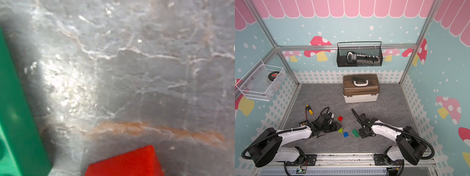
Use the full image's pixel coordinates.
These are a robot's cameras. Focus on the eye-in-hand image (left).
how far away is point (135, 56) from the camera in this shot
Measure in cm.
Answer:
8.3
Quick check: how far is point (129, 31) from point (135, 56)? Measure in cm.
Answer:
0.9
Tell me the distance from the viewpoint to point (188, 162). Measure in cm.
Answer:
9.4
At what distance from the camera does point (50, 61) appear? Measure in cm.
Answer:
8.8
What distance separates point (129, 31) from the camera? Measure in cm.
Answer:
8.0
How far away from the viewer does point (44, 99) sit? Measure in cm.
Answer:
9.4
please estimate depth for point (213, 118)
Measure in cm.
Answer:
8.6
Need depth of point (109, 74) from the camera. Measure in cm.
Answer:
8.7
